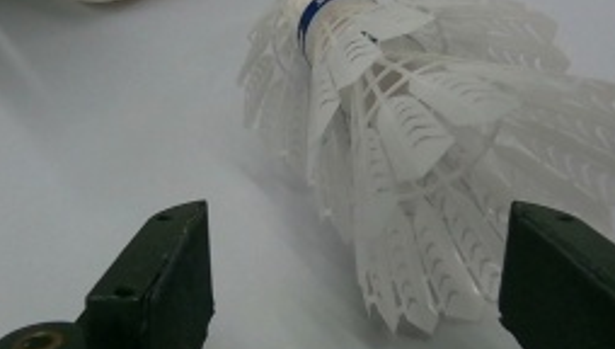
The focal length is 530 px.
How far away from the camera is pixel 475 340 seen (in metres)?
0.119

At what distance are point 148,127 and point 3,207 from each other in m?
0.051

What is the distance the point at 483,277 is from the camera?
11.2 centimetres

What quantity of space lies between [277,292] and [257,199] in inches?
1.18

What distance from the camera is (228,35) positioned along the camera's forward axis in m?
0.201

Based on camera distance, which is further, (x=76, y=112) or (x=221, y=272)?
(x=76, y=112)

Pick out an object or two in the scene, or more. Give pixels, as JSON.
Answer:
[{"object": "shuttlecock", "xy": [429, 112]}]

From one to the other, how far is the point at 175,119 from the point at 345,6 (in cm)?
8.1

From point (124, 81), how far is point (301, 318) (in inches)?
4.53

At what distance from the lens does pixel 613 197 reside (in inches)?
4.99

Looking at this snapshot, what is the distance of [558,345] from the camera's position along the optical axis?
77 millimetres

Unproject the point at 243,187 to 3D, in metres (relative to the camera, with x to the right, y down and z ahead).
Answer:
(-0.019, 0.004, 0.156)

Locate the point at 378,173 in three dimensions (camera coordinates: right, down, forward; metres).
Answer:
(0.012, 0.000, 0.089)

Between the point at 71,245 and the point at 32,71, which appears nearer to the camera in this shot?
the point at 71,245

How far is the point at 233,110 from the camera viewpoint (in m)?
0.176

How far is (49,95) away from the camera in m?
0.195

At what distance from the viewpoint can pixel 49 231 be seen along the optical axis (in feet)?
0.515

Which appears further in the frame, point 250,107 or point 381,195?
point 250,107
